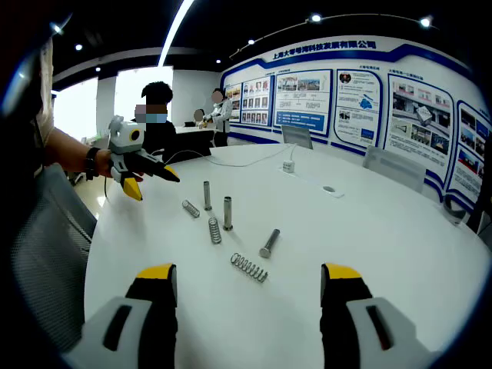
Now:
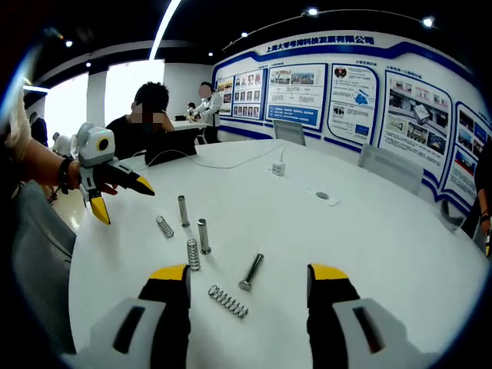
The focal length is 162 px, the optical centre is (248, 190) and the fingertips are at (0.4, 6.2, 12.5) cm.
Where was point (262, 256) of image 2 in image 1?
[278, 230]
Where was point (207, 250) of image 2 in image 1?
[229, 227]
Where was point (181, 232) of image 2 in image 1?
[204, 214]
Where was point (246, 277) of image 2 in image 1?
[265, 245]
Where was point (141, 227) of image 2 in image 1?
[167, 210]
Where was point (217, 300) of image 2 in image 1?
[238, 267]
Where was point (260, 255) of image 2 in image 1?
[276, 230]
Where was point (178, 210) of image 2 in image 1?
[203, 195]
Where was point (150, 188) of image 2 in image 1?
[176, 175]
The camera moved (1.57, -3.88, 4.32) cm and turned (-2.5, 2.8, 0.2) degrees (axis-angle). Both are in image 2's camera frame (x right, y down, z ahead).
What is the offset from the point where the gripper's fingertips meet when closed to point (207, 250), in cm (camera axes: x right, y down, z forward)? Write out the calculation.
Match in image 1: (229, 227)
Lens distortion: too large to triangulate
Depth by eye ≈ 22.1 cm
Right of the camera ≈ -6.1 cm
Down from the camera ≈ 8.8 cm
Offset = (right, down, depth) - fingertips = (-6.1, 8.8, 22.1) - (0.4, 6.2, 12.5) = (-6.5, 2.6, 9.6) cm
Between the fingers? no
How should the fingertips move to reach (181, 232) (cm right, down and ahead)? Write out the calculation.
Match in image 1: (204, 214)
Lens distortion: too large to triangulate
Depth by eye ≈ 25.5 cm
Right of the camera ≈ -11.7 cm
Down from the camera ≈ 7.3 cm
Offset = (right, down, depth) - fingertips = (-11.7, 7.3, 25.5) - (0.4, 6.2, 12.5) = (-12.1, 1.1, 13.0) cm
Between the fingers? no
